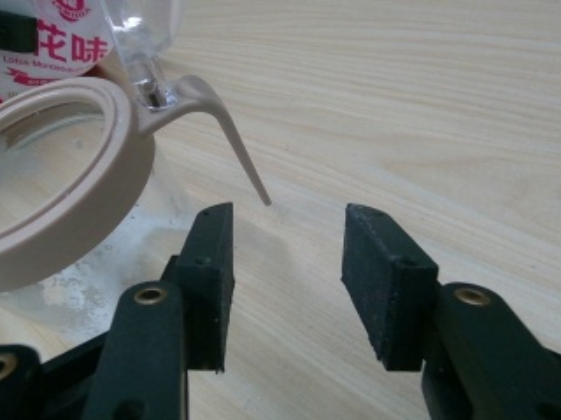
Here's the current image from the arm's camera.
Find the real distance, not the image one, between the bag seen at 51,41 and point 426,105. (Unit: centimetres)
I get 24.1 centimetres.

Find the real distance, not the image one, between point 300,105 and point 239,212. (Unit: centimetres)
I get 8.7 centimetres.

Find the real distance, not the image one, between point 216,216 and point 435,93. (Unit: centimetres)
I get 18.1 centimetres.

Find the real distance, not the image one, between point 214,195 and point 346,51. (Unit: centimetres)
I get 14.4 centimetres.

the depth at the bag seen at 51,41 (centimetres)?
24.2 centimetres, roughly.

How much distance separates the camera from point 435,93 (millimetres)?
Approximately 225 millimetres.

